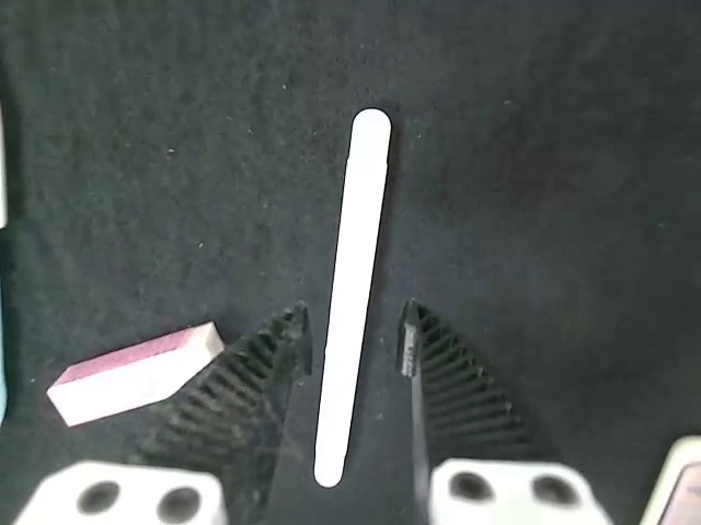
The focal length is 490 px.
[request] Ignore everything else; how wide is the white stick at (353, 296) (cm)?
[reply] 1.3 cm
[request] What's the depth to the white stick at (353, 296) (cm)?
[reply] 16.7 cm
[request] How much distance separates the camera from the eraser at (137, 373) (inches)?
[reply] 6.6 in
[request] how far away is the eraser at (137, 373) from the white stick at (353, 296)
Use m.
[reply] 0.078 m
